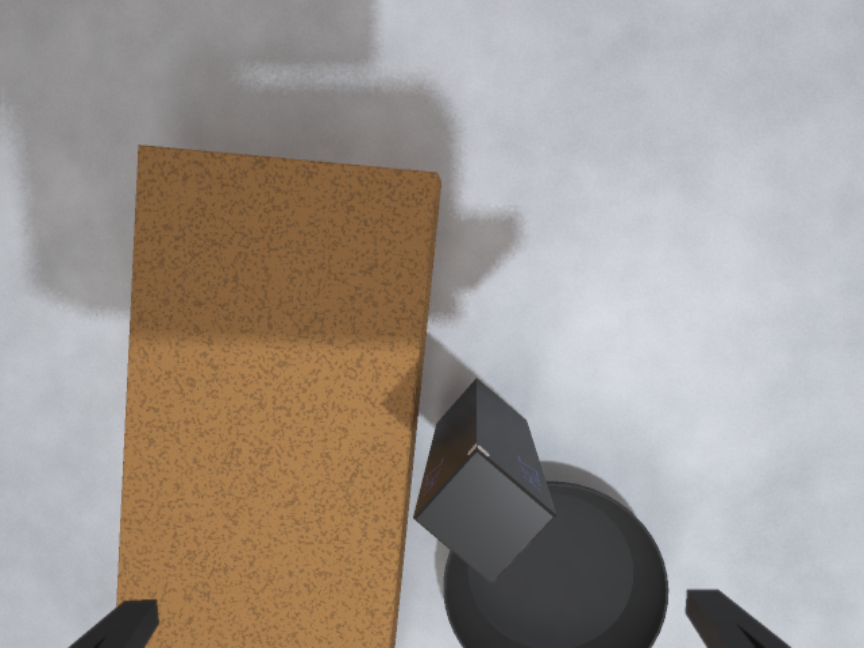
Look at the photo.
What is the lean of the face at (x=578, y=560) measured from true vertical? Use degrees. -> 90
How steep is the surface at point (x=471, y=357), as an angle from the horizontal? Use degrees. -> 0
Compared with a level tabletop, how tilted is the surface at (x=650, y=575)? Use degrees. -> 55
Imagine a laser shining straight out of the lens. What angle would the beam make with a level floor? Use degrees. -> 83
